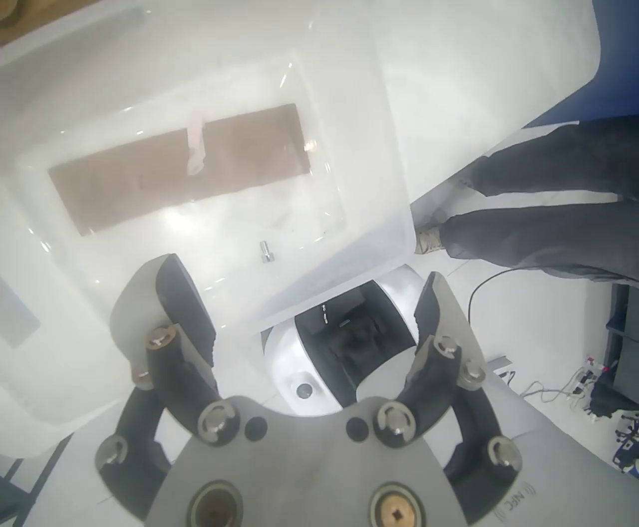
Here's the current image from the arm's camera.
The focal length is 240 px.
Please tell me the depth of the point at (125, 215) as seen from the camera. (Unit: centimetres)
Approximately 20.8 centimetres
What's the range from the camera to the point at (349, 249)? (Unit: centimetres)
Approximately 27.2 centimetres
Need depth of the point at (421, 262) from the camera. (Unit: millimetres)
Approximately 1122 millimetres
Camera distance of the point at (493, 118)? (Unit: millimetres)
Approximately 277 millimetres
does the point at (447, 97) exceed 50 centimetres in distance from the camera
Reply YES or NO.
NO
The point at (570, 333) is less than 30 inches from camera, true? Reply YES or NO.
NO
